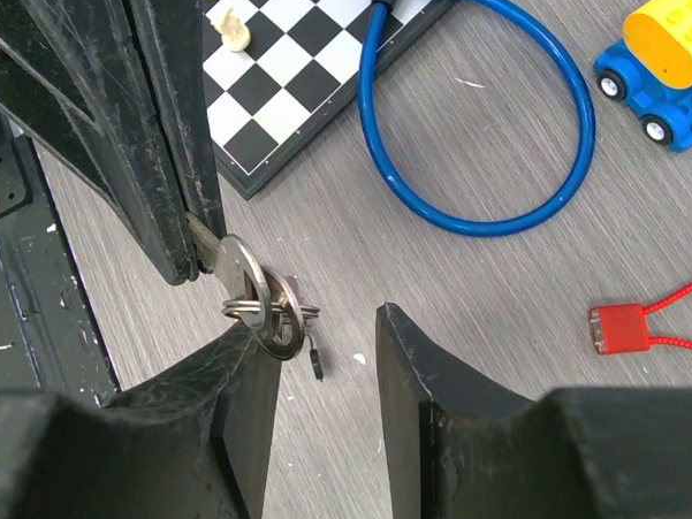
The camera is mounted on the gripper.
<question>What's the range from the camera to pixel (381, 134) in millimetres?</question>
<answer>416 mm</answer>
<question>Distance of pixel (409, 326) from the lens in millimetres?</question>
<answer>120 mm</answer>
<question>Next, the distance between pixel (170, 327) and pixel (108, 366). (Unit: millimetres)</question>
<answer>64 mm</answer>
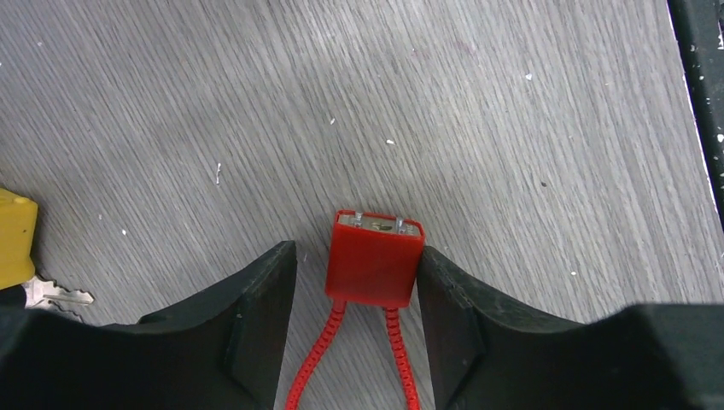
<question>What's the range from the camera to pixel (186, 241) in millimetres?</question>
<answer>157 mm</answer>
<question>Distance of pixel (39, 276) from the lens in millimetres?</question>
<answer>164 mm</answer>
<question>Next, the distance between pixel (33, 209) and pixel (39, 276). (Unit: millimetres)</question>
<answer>35 mm</answer>
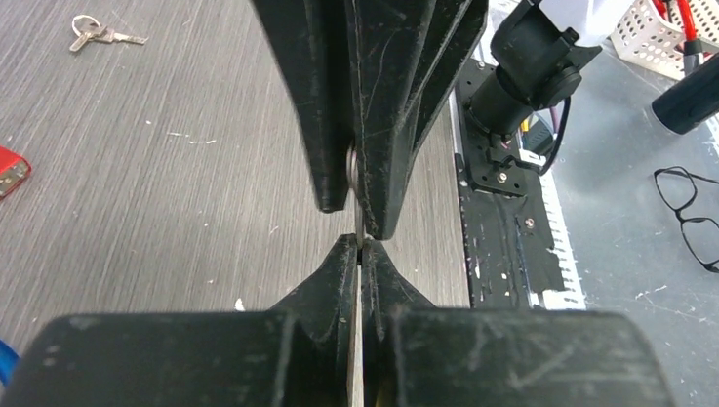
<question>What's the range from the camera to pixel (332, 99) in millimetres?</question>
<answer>112 mm</answer>
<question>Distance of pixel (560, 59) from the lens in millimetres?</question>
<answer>364 mm</answer>
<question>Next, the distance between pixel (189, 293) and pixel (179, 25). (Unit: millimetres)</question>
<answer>269 mm</answer>
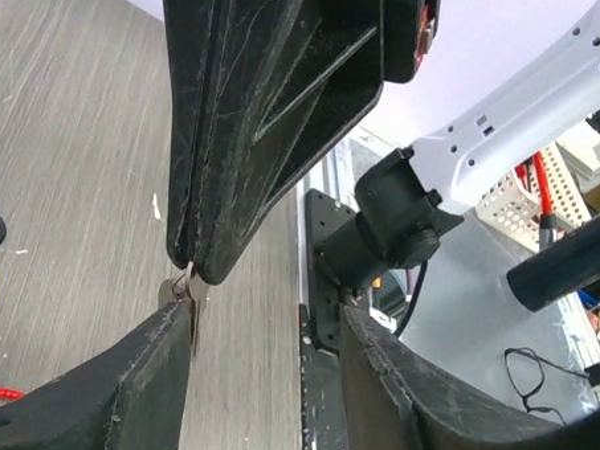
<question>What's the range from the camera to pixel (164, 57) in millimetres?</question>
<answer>629 mm</answer>
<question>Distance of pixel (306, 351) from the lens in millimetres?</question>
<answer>500 mm</answer>
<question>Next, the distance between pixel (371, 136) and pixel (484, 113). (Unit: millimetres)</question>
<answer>373 mm</answer>
